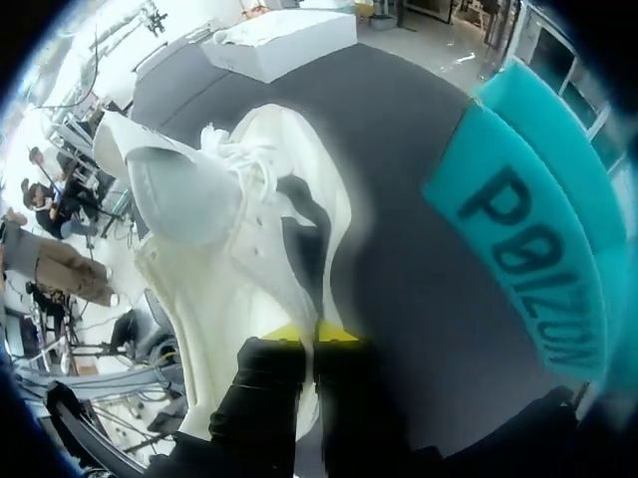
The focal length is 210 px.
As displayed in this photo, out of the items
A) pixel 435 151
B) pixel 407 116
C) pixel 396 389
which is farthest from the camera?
pixel 407 116

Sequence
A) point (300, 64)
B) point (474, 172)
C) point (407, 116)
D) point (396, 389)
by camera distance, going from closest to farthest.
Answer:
point (474, 172), point (396, 389), point (407, 116), point (300, 64)

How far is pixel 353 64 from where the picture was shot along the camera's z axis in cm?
33.4

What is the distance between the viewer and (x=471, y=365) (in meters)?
0.17

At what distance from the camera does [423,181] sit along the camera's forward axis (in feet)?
0.79

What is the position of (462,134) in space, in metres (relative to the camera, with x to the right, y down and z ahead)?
(0.124, -0.089, 0.125)

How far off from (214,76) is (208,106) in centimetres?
18.5

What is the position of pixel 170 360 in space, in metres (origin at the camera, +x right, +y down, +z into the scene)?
(-0.719, 0.608, 0.763)

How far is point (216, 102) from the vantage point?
0.37 metres

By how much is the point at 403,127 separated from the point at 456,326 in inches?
11.25

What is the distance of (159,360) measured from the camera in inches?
27.34

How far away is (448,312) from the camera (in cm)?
19.5

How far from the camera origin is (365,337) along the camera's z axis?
8.13 inches

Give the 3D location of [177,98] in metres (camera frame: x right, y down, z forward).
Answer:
(-0.417, -0.446, 0.438)

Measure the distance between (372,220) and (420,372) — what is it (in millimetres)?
190

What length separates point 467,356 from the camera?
0.17 metres

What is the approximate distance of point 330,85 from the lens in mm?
319

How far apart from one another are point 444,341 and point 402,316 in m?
0.06

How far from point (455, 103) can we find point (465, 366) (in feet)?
1.45

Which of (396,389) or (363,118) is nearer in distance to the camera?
(396,389)

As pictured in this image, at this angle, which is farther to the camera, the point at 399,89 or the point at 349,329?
the point at 399,89

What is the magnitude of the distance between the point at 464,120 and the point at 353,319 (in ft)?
0.72

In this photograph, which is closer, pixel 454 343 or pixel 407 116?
pixel 454 343
